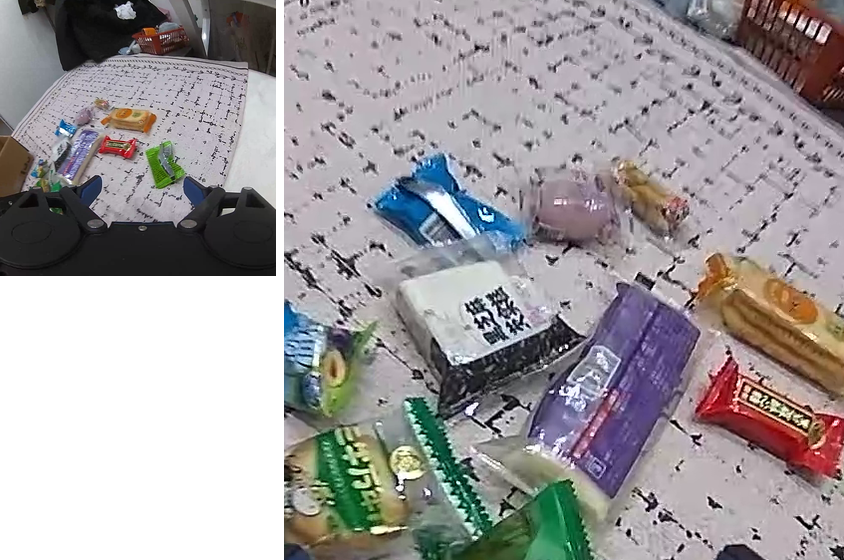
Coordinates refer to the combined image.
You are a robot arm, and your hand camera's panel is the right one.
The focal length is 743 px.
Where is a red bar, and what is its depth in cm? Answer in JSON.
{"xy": [772, 417], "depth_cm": 32.1}
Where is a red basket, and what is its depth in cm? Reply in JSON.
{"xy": [820, 46], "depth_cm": 54.3}
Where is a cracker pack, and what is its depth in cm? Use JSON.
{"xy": [785, 322], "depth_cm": 35.3}
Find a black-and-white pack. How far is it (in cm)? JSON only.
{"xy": [477, 326], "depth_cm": 30.6}
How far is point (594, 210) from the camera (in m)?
0.370
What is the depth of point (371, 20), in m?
0.463
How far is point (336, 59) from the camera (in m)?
0.429
